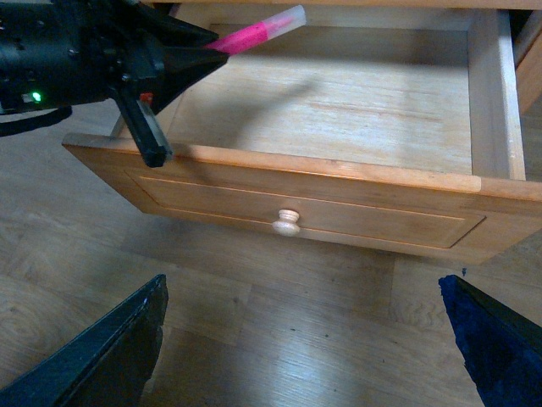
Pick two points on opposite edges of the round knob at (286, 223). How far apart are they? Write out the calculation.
Real size ~ 2.3 cm
Opposite edges: (286, 209), (286, 236)
Size in pixels = 236 - 209 = 27 px
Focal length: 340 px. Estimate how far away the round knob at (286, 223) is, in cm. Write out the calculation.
Depth = focal length * real size / size in pixels = 340 * 2.3 / 27 = 29.0 cm
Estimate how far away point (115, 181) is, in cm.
32.6
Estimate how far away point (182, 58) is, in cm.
23.2
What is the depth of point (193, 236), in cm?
66.4
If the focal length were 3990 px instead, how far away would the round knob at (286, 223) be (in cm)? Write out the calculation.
Depth = focal length * real size / size in pixels = 3990 * 2.3 / 27 = 339.9 cm
